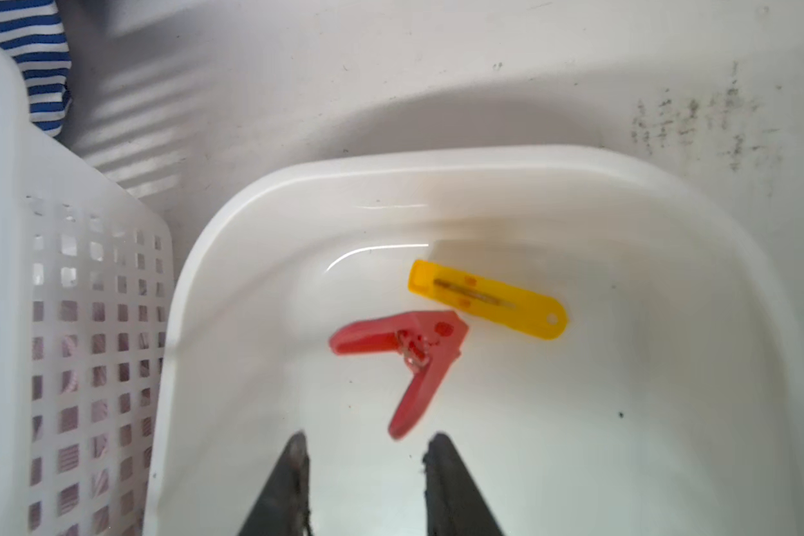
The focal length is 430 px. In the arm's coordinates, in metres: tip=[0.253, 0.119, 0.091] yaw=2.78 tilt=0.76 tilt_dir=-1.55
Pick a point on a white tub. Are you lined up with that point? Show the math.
White tub: pixel (212, 255)
Where the gripper would land, going straight down: (434, 397)
Error right in the image: about -0.059 m
Error up in the image: about 0.046 m
Image right, in the arm's axes = (cos(yaw), sin(yaw)) = (cos(2.78), sin(2.78)) = (-0.935, 0.354)
Image up, in the arm's axes = (-sin(yaw), cos(yaw)) = (-0.354, -0.935)
Move = error right * image right + error up * image up = -0.059 * (-0.935, 0.354) + 0.046 * (-0.354, -0.935) = (0.039, -0.064) m
New position = tip + move = (0.253, 0.119) + (0.039, -0.064) = (0.292, 0.055) m
Distance to move = sqrt(0.039^2 + (-0.064)^2) = 0.075 m
Lined up (within 0.02 m)? 0.075 >= 0.02, so no
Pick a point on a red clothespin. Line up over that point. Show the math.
Red clothespin: pixel (412, 342)
Where the gripper would land, going straight down: (434, 397)
Error right in the image: about -0.007 m
Error up in the image: about 0.019 m
Image right, in the arm's axes = (cos(yaw), sin(yaw)) = (cos(2.78), sin(2.78)) = (-0.935, 0.354)
Image up, in the arm's axes = (-sin(yaw), cos(yaw)) = (-0.354, -0.935)
Move = error right * image right + error up * image up = -0.007 * (-0.935, 0.354) + 0.019 * (-0.354, -0.935) = (0.000, -0.020) m
New position = tip + move = (0.253, 0.119) + (0.000, -0.020) = (0.253, 0.099) m
Distance to move = sqrt(0.000^2 + (-0.020)^2) = 0.02000 m
Lined up before moving (within 0.02 m)? 0.02000 >= 0.02, so no
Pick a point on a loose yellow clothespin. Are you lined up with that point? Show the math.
Loose yellow clothespin: pixel (485, 298)
Where the gripper would land, going straight down: (434, 397)
Error right in the image: about 0.022 m
Error up in the image: about 0.034 m
Image right, in the arm's axes = (cos(yaw), sin(yaw)) = (cos(2.78), sin(2.78)) = (-0.935, 0.354)
Image up, in the arm's axes = (-sin(yaw), cos(yaw)) = (-0.354, -0.935)
Move = error right * image right + error up * image up = 0.022 * (-0.935, 0.354) + 0.034 * (-0.354, -0.935) = (-0.033, -0.024) m
New position = tip + move = (0.253, 0.119) + (-0.033, -0.024) = (0.220, 0.095) m
Distance to move = sqrt((-0.033)^2 + (-0.024)^2) = 0.041 m
Lined up (within 0.02 m)? 0.041 >= 0.02, so no
